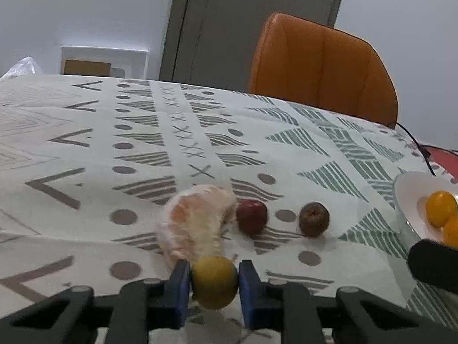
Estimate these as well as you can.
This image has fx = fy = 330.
**Question:** Suppose someone mistakenly exchanged the positions of the peeled pomelo segment at [195, 224] and the orange chair at [324, 73]. Would the orange chair at [324, 73] end up on the right or left of the peeled pomelo segment at [195, 224] from this camera's view?
**Answer:** left

**Question:** Of the peeled pomelo segment at [195, 224] and the brown jujube at [314, 219], how many sit further left in the photo than the brown jujube at [314, 219]: one or none?
**Answer:** one

**Question:** Which would a tape measure from the camera show a bigger reading for, the red jujube at [251, 216] or the orange chair at [324, 73]?
**Answer:** the orange chair

**Question:** If the image were rotated by two quarter turns, would the brown jujube at [314, 219] sit on the left or right?
**Answer:** left

**Question:** If the camera were centred on the orange chair at [324, 73] and should pan to centre the red jujube at [251, 216], which pan direction would be an error, right or left?
**Answer:** right

